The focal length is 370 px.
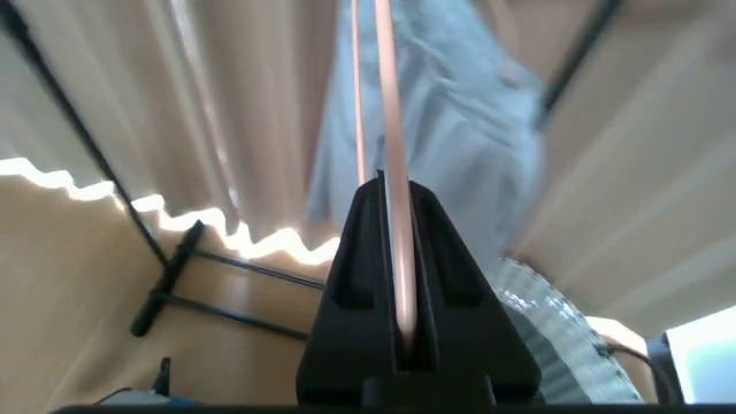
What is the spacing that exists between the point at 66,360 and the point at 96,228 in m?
0.390

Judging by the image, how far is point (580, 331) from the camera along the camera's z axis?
2.434ft

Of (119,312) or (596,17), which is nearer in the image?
(596,17)

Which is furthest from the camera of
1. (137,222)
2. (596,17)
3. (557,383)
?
(137,222)

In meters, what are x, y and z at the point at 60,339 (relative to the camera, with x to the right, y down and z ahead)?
(-0.829, 0.365, 1.006)

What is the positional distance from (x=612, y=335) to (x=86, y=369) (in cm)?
162.2

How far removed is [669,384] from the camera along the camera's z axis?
107.6cm

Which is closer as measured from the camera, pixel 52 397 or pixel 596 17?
pixel 596 17

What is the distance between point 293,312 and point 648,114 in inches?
38.14

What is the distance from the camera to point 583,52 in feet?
1.917

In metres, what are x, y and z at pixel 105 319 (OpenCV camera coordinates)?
(-0.731, 0.319, 1.044)

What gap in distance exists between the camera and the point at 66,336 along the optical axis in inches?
39.79

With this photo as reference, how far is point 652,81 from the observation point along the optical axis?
2.044ft

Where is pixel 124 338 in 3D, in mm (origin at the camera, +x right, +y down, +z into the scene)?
(-664, 367, 1025)

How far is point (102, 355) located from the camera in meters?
0.998

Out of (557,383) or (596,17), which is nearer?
(596,17)

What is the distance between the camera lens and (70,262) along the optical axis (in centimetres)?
110.4

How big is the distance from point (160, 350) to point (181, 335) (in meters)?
0.062

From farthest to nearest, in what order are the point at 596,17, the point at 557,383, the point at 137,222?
the point at 137,222
the point at 557,383
the point at 596,17

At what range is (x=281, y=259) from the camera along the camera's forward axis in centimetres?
117.0

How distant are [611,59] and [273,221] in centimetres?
89.5

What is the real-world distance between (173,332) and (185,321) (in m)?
0.043

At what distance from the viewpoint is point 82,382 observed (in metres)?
0.964
